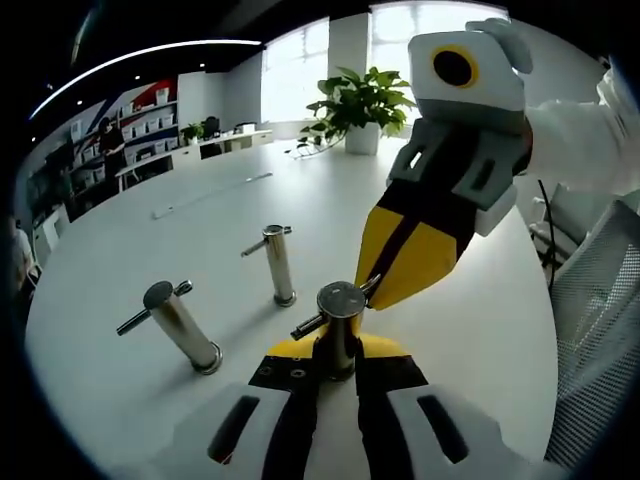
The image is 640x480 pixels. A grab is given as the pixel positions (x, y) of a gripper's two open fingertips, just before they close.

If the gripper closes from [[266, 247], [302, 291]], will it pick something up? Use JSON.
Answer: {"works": true}

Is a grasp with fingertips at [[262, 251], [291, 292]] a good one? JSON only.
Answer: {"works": true}

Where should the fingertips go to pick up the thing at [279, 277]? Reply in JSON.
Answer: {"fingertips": [[257, 258], [301, 281]]}

